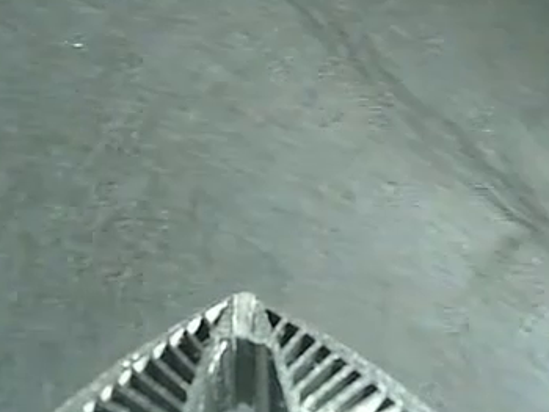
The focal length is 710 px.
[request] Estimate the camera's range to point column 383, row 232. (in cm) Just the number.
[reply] 19.2
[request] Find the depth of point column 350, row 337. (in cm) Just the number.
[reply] 17.8
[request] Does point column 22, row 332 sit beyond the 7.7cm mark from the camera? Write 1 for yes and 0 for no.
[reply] 1
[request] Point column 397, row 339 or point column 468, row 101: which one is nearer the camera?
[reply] point column 397, row 339
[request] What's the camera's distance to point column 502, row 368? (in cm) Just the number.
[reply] 18.0
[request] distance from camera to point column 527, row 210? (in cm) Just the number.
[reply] 20.3
